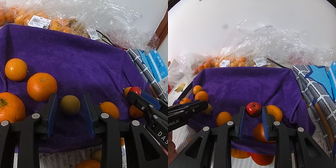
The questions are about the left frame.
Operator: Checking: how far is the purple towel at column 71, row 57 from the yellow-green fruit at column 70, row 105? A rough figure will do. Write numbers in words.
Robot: Twelve centimetres
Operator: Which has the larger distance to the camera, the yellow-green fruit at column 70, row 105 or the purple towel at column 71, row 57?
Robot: The purple towel
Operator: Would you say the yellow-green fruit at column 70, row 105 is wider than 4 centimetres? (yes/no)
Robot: No
